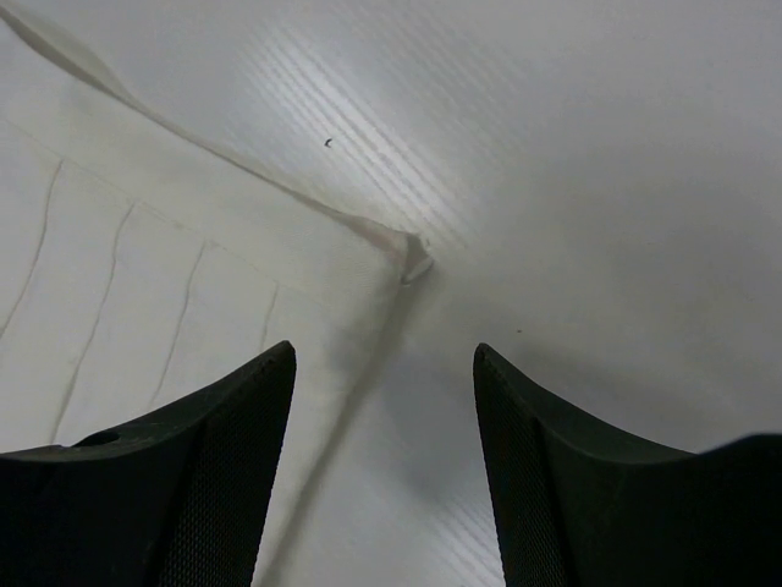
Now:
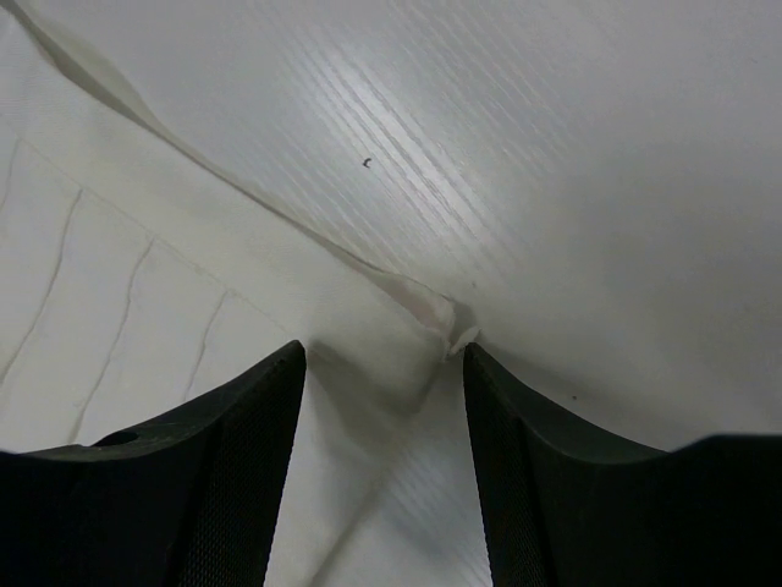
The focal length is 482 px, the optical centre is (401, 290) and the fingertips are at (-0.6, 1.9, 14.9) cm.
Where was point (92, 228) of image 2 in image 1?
[74, 195]
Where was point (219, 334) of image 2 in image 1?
[202, 282]
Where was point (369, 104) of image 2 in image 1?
[327, 91]
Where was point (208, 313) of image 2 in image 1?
[190, 267]
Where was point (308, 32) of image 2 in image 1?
[269, 30]
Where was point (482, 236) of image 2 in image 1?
[432, 200]
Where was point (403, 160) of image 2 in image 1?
[359, 139]
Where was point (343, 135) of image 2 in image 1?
[306, 120]
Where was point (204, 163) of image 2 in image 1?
[180, 132]
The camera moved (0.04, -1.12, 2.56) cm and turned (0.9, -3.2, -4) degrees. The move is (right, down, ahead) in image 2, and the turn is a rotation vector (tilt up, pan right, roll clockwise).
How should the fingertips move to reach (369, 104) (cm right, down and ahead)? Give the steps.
Match in image 1: (327, 91)
Lens distortion: small
Without the rotation = (327, 91) rotated by (-0.9, 3.2, 4) degrees = (368, 97)
Shift in y = 97 - 104 = -7 px, too small to triangulate
Depth by eye ≈ 15.0 cm
Right of the camera = (x - centre x) * depth / focal length = (369 - 401) * 15.0 / 482 = -1.0 cm
Down from the camera = (y - centre y) * depth / focal length = (104 - 290) * 15.0 / 482 = -5.8 cm
From the fingertips = (right, down, depth) - fingertips = (-1.0, -5.8, 15.0) - (-0.6, 1.9, 14.9) = (-0.4, -7.7, 0.1) cm
Is that point where the fingertips would close? no
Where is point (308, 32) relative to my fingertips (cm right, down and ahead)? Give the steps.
Match in image 1: (269, 30)
Lens distortion: small
Without the rotation = (269, 30) rotated by (-0.9, 3.2, 4) degrees = (316, 35)
Shift in x = 316 - 308 = 8 px, too small to triangulate
Depth by eye ≈ 15.3 cm
Right of the camera = (x - centre x) * depth / focal length = (308 - 401) * 15.3 / 482 = -3.0 cm
Down from the camera = (y - centre y) * depth / focal length = (32 - 290) * 15.3 / 482 = -8.2 cm
From the fingertips = (right, down, depth) - fingertips = (-3.0, -8.2, 15.3) - (-0.6, 1.9, 14.9) = (-2.4, -10.1, 0.4) cm
Is that point where the fingertips would close? no
